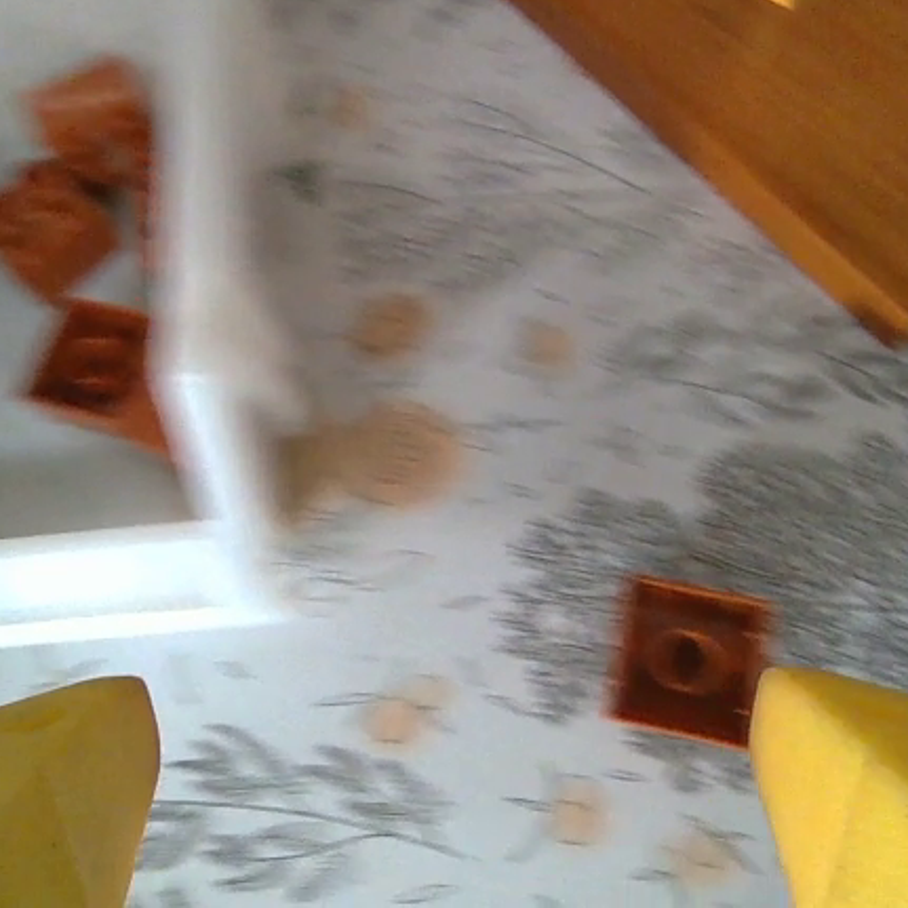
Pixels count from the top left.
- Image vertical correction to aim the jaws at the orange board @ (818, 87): up
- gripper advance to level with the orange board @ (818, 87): 0.175 metres
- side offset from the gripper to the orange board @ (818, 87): right: 0.105 metres
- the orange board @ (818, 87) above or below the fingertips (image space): above
